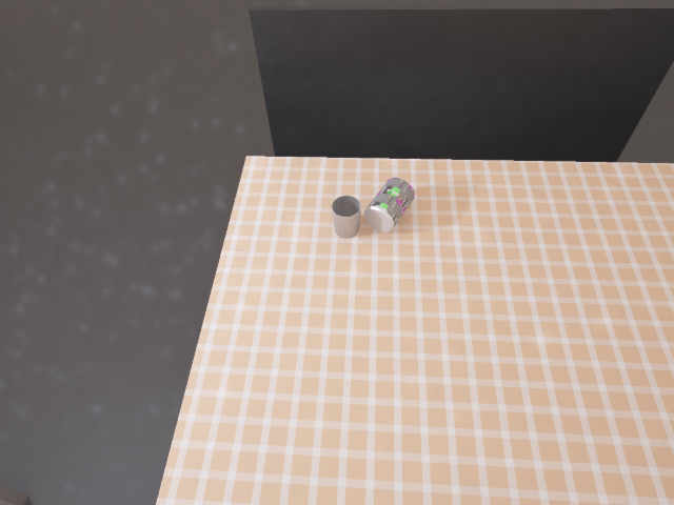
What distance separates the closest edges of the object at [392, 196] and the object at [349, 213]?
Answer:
1 cm
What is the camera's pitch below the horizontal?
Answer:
53 degrees
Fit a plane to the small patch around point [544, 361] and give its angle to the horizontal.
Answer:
0 degrees
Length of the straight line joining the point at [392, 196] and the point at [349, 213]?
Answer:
11 cm
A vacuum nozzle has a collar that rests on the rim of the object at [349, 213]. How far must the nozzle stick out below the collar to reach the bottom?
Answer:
7 cm
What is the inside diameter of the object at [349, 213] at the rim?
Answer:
6 cm
